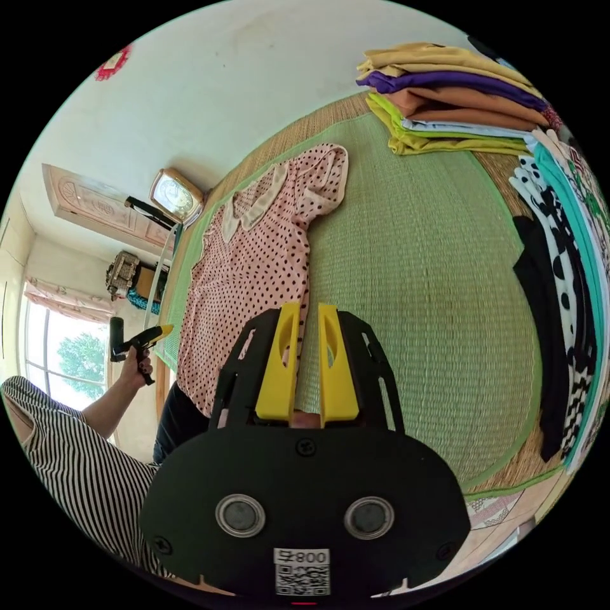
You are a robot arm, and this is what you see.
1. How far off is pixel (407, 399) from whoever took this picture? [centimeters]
13.4 cm
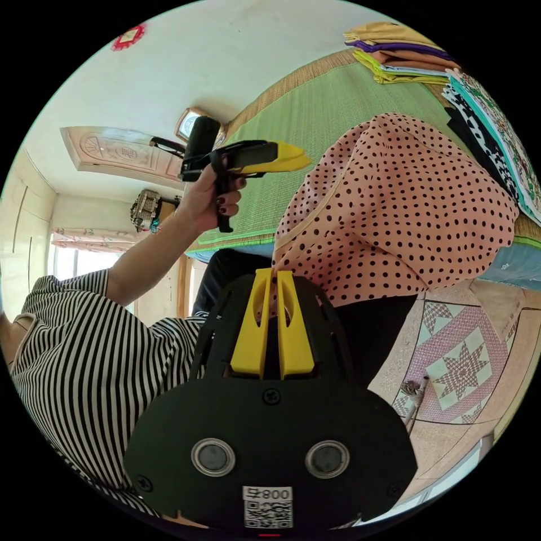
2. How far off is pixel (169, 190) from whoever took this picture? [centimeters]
167.3 cm
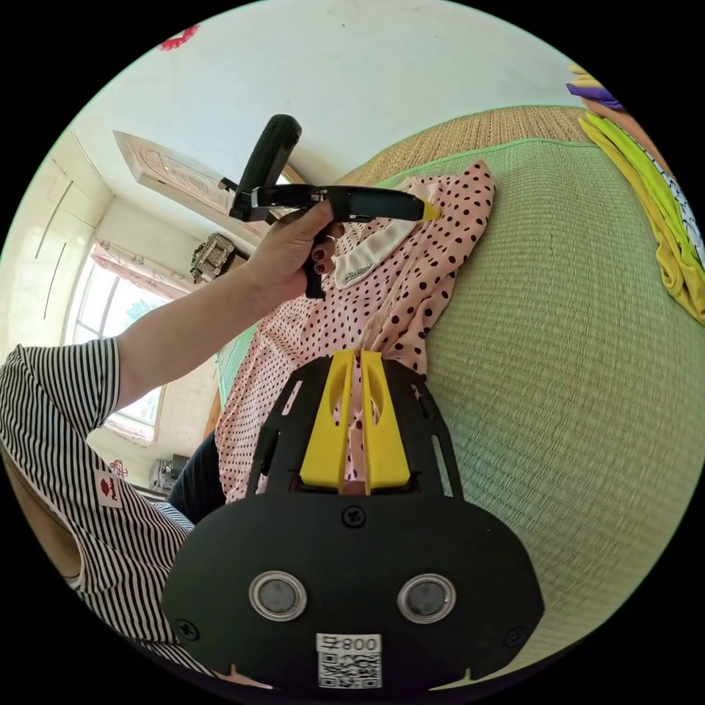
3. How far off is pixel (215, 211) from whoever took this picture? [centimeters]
130.7 cm
